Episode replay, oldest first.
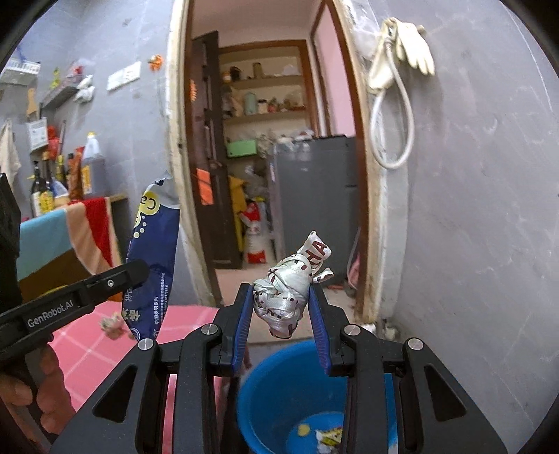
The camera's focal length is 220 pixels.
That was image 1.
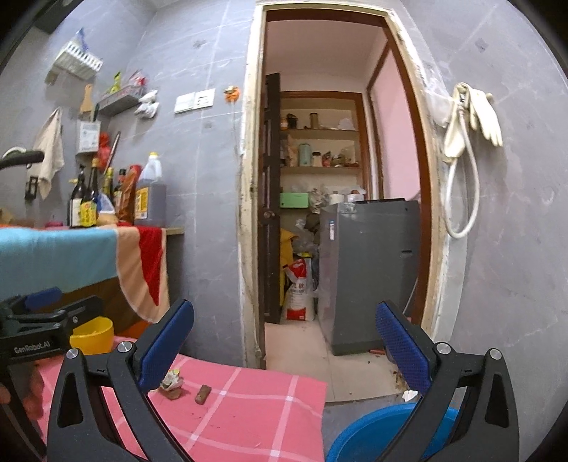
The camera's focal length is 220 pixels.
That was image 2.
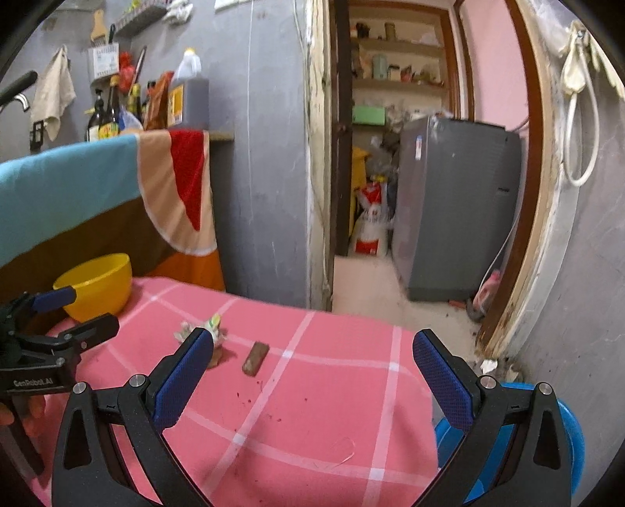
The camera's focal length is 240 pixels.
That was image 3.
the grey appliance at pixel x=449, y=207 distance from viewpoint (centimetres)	80
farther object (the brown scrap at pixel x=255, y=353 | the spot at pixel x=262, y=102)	spot at pixel x=262, y=102
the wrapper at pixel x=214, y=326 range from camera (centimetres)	22
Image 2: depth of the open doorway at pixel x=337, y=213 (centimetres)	97
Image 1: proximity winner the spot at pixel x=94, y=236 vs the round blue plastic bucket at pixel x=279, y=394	round blue plastic bucket at pixel x=279, y=394
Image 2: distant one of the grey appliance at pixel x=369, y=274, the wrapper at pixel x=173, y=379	grey appliance
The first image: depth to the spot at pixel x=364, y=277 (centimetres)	84
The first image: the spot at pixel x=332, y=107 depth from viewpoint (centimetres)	139
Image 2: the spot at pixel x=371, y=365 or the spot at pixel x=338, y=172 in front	spot at pixel x=371, y=365
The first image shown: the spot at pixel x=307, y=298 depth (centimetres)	11
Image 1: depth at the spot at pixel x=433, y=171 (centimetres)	50
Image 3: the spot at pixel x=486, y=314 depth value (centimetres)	80
